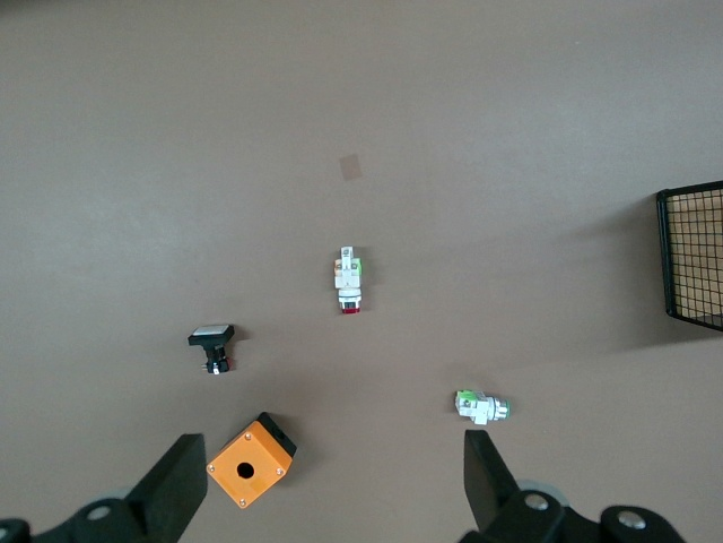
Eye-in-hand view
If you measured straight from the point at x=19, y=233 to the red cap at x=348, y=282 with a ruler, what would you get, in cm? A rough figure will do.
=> 46 cm
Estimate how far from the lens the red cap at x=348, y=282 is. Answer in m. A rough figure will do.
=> 0.53 m
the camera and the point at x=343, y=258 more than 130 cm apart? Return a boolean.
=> False
